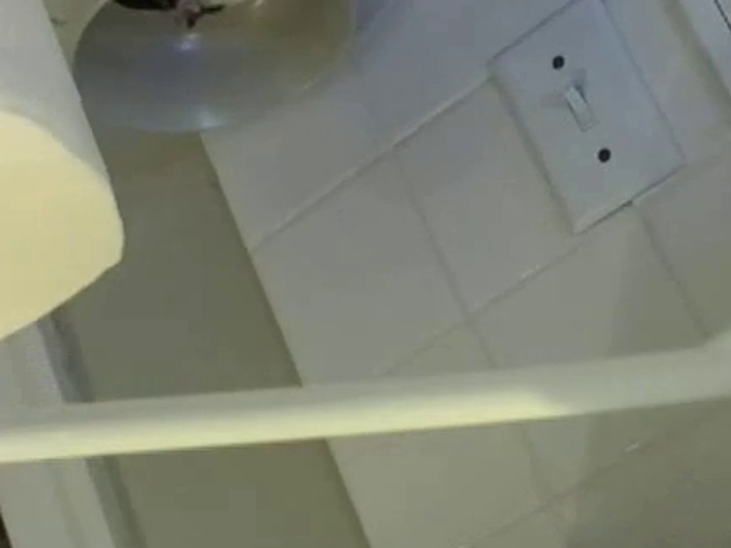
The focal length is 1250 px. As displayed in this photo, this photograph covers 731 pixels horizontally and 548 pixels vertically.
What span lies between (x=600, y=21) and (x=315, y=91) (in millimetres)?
181

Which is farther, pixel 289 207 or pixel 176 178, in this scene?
pixel 176 178

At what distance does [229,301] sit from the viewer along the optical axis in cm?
78.1

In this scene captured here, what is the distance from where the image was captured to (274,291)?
2.491 ft

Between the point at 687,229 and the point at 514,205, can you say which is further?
the point at 514,205

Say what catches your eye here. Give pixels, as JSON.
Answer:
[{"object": "white hanger", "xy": [543, 391]}]

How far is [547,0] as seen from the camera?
68.1 cm

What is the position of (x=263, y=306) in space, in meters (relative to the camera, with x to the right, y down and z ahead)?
(-0.057, 0.020, 0.767)

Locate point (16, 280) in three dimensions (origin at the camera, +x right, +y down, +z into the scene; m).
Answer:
(-0.094, 0.003, 0.376)

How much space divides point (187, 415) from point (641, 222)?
0.501m

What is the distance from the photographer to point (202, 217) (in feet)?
2.619

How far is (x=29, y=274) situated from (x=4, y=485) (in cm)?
49.5

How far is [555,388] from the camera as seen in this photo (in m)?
0.157

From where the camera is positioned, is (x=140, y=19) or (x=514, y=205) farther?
(x=140, y=19)

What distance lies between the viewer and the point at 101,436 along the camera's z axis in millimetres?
164

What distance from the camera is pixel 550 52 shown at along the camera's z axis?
0.677m

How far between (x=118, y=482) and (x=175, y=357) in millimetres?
85

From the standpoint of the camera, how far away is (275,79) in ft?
2.427
